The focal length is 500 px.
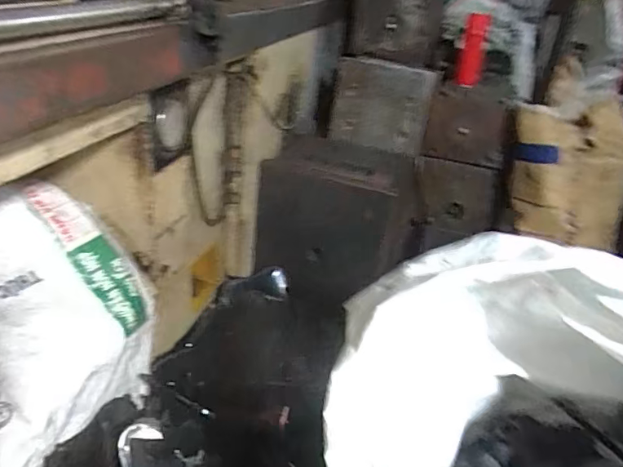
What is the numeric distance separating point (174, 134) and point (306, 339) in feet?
1.753

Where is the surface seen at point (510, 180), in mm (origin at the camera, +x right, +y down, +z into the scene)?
(588, -155, 1462)

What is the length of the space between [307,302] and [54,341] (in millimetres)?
622

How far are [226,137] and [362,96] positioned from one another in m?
0.438

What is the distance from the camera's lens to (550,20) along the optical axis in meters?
2.243

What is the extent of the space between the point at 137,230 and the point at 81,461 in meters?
0.419

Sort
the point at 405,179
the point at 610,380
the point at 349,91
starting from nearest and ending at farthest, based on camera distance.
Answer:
the point at 610,380
the point at 349,91
the point at 405,179

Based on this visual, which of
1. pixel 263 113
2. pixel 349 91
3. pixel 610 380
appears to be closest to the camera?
pixel 610 380

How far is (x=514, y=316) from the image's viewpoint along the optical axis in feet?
2.302

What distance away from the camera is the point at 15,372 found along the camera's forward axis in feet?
2.504

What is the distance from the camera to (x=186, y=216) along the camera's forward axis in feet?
3.662

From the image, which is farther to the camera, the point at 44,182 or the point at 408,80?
the point at 408,80

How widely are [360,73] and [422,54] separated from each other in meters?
0.447

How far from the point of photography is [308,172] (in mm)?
1331

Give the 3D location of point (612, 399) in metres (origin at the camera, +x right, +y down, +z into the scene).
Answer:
(0.446, 0.245, 0.733)

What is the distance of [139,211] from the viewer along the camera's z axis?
966 mm

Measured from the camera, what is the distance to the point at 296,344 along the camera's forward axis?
1129mm

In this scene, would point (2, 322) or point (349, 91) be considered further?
point (349, 91)

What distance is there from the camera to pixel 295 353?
3.656ft

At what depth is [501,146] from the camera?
147.4 centimetres

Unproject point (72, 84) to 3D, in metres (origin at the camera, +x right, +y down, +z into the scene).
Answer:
(-0.282, -0.175, 0.583)

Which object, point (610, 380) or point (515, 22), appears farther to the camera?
point (515, 22)

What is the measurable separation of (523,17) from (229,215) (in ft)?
5.619
